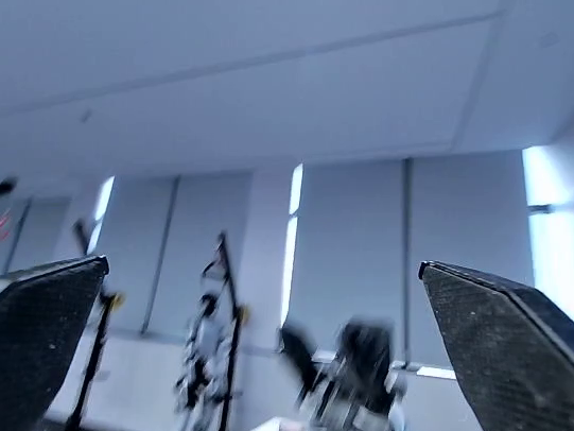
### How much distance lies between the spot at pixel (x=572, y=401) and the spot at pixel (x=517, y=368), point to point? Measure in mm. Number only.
11

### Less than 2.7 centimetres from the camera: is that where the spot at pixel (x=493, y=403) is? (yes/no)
No

